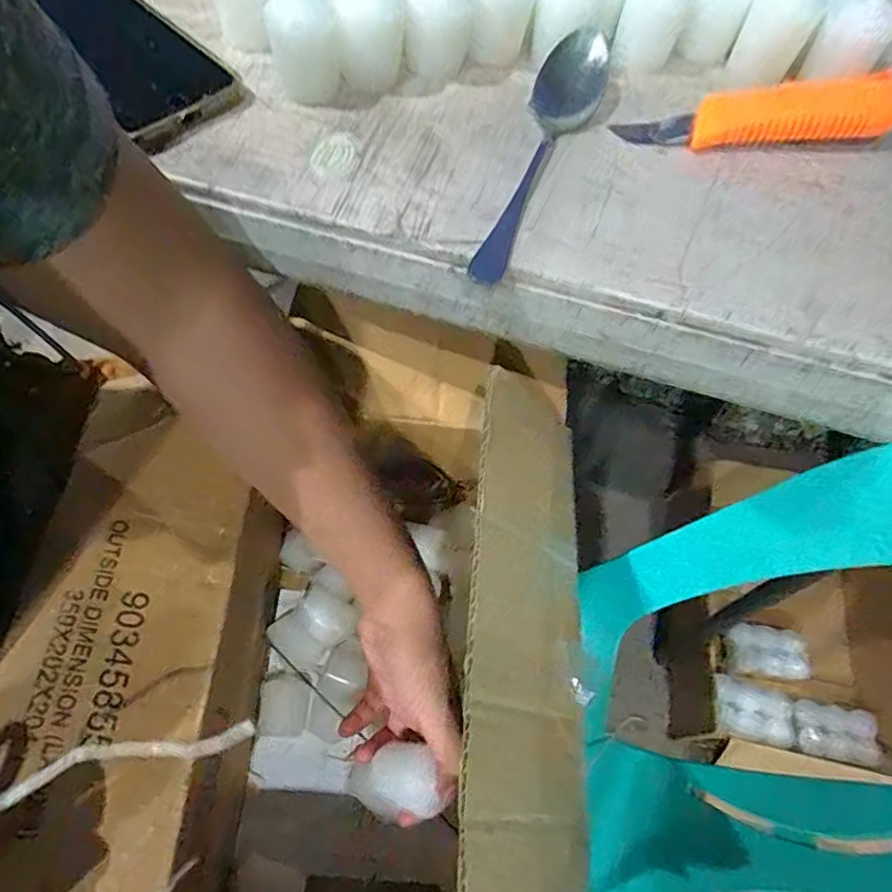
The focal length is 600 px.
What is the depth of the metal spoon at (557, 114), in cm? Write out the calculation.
Edges: (599, 29), (474, 281)
Physical size across the line of sight ≈ 15.0 cm
Size in pixels = sqrt((599 - 474)^2 + (281 - 29)^2) = 281 px
Distance = focal length * physical size / size in pixels = 600 * 15.0 / 281 = 32.0 cm
